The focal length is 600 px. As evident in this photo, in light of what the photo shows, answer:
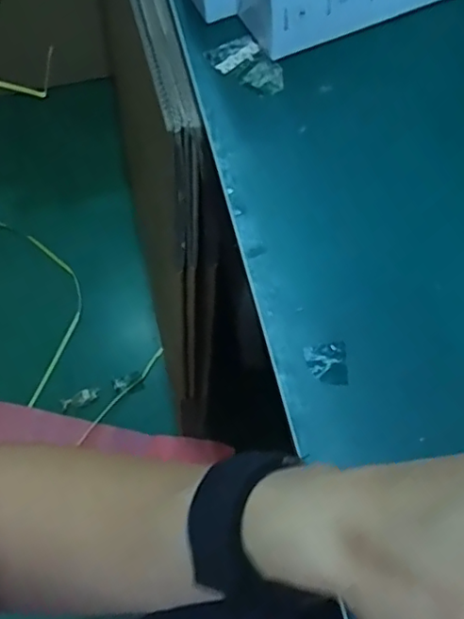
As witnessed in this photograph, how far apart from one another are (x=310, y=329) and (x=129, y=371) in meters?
0.884

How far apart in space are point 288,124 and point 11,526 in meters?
0.335

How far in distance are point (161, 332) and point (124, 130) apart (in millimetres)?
572

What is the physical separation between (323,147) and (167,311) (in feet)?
2.724

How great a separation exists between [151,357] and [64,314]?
0.195 meters

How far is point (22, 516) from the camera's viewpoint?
27.6 cm

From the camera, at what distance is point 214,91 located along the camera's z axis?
49.6cm

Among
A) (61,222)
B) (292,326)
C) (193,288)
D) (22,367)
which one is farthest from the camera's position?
(61,222)

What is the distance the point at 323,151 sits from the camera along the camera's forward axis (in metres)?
0.440

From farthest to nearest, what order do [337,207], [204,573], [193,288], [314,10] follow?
[193,288]
[314,10]
[337,207]
[204,573]

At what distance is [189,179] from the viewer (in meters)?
0.545

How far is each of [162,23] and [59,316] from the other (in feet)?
2.504

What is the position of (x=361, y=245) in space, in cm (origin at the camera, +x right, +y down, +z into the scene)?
(8.7, -4.3, 40.1)

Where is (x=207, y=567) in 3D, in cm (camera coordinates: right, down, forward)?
(-0.9, 9.2, 21.2)

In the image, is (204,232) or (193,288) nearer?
(204,232)

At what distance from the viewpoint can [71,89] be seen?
61.08 inches

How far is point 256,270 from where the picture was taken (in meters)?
0.398

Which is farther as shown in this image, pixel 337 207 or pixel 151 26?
pixel 151 26

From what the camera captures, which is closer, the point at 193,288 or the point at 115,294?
the point at 193,288

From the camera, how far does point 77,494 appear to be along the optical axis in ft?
0.912

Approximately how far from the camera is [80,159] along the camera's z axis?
5.014 ft

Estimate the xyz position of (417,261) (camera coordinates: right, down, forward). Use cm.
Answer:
(12.0, -3.1, 38.6)

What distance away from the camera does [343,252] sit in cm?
39.9
